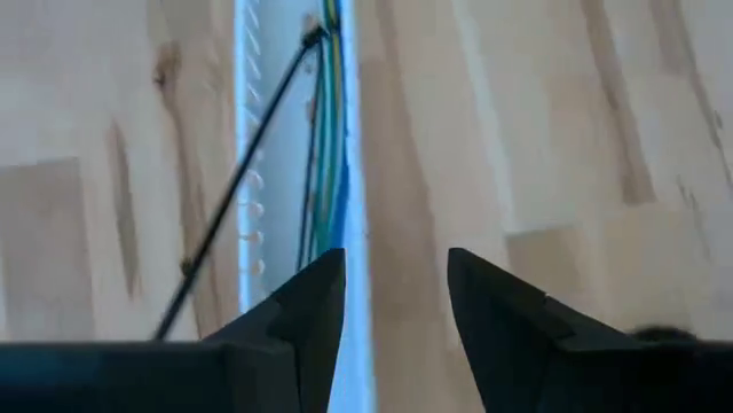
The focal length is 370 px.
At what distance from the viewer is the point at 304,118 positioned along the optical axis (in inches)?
8.00

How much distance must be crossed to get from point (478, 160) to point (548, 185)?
0.040 metres

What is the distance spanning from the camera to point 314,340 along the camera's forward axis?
68 millimetres

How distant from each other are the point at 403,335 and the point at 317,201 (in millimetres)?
83

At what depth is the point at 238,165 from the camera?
0.200 metres

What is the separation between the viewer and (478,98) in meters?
0.206

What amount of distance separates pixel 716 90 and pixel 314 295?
0.262 m

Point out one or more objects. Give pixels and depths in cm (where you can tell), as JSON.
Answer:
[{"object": "cables", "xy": [330, 137]}, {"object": "ziptie", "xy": [229, 196], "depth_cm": 19.8}]

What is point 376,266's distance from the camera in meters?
0.195

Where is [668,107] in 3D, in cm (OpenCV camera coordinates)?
(17.1, -5.6, 20.7)

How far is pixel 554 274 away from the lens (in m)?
0.196

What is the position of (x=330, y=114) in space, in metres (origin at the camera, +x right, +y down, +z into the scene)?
(-0.019, -0.051, 0.203)

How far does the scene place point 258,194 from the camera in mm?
198

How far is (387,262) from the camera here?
0.641ft

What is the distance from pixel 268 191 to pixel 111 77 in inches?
4.31
